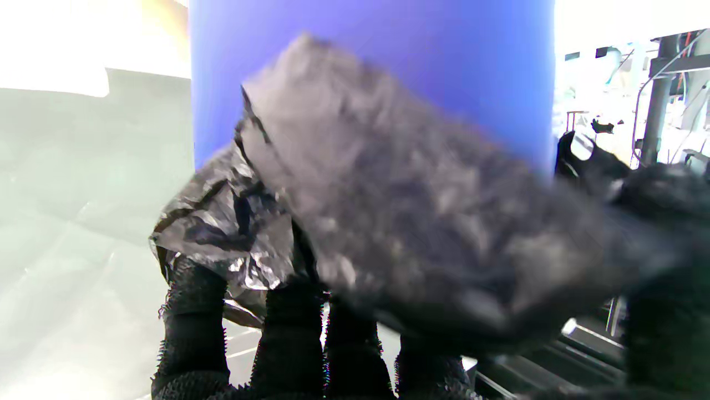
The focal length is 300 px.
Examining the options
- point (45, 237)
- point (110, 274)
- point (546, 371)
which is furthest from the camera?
point (546, 371)

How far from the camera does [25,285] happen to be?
1.298 ft

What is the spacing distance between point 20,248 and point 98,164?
142 millimetres

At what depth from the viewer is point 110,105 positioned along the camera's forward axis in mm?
434

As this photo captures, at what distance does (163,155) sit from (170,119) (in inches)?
2.33

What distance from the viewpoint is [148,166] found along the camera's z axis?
0.476 metres

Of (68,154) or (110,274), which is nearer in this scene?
(68,154)

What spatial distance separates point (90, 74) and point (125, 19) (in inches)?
3.85

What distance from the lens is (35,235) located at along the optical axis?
39.7 cm

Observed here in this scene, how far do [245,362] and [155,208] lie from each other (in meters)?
0.343

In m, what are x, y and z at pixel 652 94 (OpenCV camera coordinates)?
(0.751, -0.271, 0.735)

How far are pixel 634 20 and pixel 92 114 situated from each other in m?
0.847

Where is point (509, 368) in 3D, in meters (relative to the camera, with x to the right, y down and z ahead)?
(1.439, 1.464, 2.680)

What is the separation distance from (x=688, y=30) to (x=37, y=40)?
103.2 cm

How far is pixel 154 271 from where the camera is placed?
499 millimetres

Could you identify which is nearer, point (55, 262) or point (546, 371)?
point (55, 262)

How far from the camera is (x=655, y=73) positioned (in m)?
0.684

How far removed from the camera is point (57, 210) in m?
0.410

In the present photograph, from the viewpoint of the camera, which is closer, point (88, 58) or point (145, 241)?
point (88, 58)

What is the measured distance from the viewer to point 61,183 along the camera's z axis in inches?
16.12

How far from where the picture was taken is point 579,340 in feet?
10.452

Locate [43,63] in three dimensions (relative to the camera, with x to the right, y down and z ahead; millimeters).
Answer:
(-394, -182, 384)

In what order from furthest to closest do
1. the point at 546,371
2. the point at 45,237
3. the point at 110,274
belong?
the point at 546,371 → the point at 110,274 → the point at 45,237
